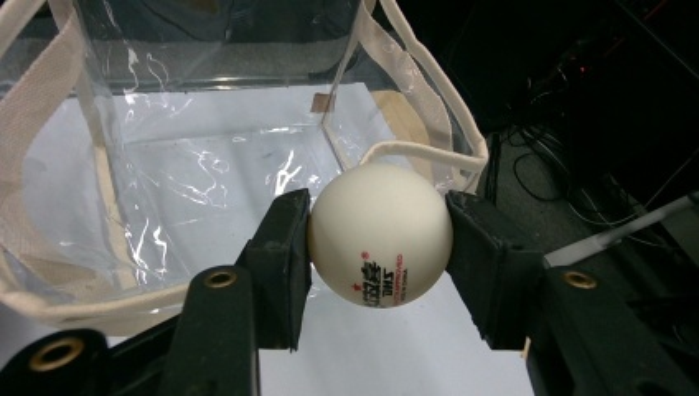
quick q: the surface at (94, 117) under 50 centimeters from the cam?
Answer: Yes
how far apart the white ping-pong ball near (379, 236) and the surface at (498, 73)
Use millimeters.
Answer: About 1588 millimeters.
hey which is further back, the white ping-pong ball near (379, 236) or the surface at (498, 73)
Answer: Farther: the surface at (498, 73)
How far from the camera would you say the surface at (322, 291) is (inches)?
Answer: Close to 13.3 inches.
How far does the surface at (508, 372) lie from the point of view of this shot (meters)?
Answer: Depth: 0.355 meters.
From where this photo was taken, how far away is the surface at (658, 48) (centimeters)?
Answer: The camera is 100.9 centimeters from the surface at (658, 48).
